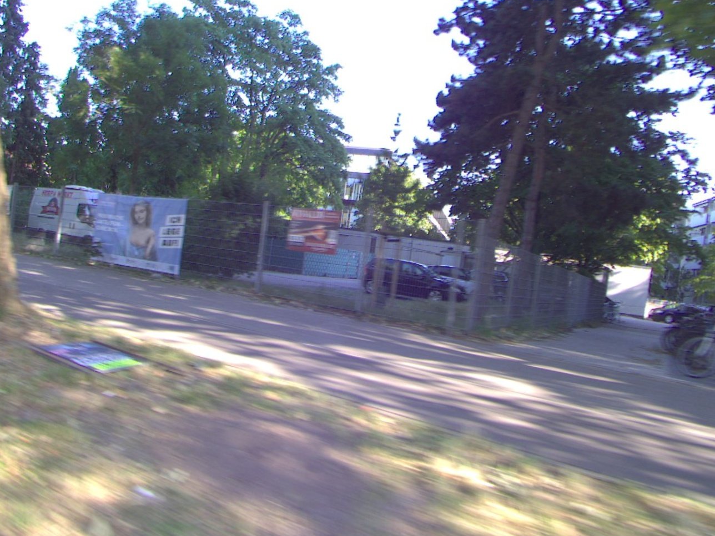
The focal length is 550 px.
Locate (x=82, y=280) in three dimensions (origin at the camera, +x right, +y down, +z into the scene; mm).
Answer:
(-5660, 251, 11041)

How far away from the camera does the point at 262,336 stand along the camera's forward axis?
7250mm

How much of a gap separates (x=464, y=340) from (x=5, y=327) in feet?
22.2

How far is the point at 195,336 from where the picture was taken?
6.76 m

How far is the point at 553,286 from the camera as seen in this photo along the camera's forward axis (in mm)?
16053

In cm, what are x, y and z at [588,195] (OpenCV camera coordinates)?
(770, -233, 1869)

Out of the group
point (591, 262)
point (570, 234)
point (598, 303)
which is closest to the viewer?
point (570, 234)

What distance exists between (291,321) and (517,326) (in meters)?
5.94

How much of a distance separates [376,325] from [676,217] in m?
18.7

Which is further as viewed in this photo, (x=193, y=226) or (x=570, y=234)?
(x=570, y=234)

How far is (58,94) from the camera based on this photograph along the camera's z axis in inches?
659

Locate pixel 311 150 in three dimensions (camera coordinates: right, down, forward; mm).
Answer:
(-2755, -6712, 32334)

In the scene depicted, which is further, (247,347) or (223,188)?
(223,188)

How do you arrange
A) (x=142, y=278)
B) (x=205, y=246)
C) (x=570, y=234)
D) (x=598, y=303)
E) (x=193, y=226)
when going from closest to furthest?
(x=142, y=278) < (x=205, y=246) < (x=193, y=226) < (x=570, y=234) < (x=598, y=303)

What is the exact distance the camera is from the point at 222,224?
14.0 meters

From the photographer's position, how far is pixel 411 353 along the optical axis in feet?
24.2

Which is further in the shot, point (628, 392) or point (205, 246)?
point (205, 246)

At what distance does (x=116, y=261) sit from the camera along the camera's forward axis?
1384 cm

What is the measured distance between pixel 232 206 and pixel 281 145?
20.6 m

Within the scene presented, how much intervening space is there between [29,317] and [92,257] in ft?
31.1

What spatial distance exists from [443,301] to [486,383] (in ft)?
41.5

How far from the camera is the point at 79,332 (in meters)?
5.59

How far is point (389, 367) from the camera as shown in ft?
20.8
